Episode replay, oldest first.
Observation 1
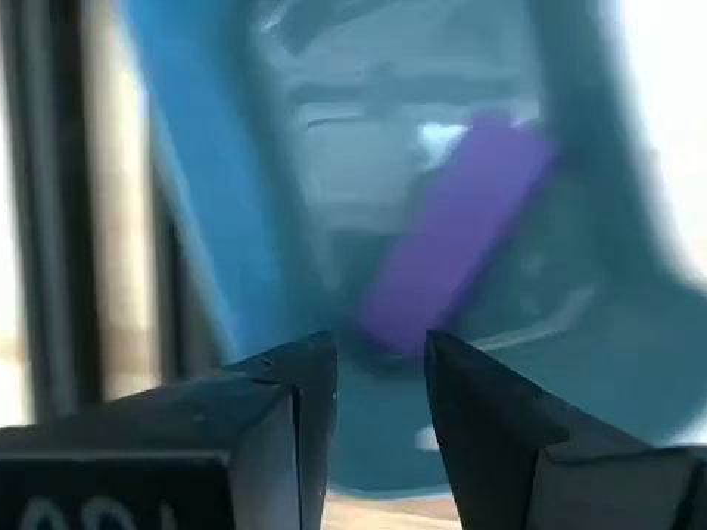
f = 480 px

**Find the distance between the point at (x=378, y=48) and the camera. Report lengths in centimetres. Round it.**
15 centimeters.

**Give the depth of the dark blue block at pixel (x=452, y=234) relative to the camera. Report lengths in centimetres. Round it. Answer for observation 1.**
14 centimeters.

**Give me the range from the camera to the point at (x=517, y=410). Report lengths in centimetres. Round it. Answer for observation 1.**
7 centimeters.

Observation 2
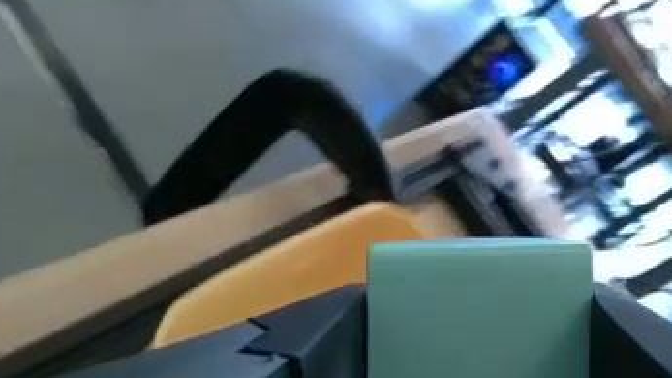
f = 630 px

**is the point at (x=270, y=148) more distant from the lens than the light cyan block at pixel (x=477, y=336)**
Yes.

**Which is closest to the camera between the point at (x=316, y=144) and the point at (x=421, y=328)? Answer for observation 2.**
The point at (x=421, y=328).

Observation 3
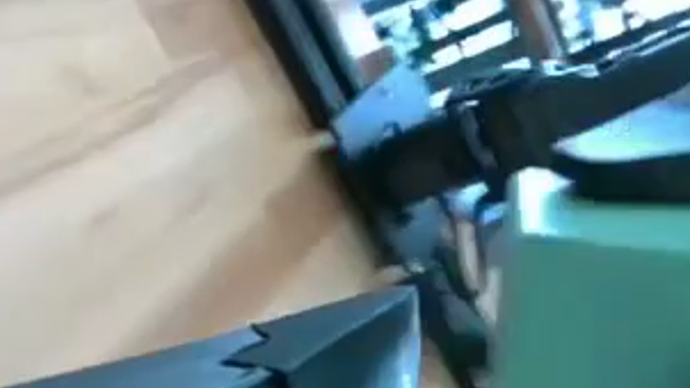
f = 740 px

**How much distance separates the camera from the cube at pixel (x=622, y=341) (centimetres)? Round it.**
9 centimeters.

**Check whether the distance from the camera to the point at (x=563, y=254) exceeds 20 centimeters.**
No.

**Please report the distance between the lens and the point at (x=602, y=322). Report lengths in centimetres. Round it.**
9 centimeters.

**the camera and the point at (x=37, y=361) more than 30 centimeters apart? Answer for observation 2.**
No.

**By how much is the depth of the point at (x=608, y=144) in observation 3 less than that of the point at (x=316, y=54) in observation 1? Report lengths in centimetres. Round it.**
4 centimeters.

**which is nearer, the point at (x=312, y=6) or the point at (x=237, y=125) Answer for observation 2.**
The point at (x=237, y=125).

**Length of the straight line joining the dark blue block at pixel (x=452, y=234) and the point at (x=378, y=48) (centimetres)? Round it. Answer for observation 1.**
6 centimeters.

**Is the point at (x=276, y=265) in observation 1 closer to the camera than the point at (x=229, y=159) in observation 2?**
Yes.

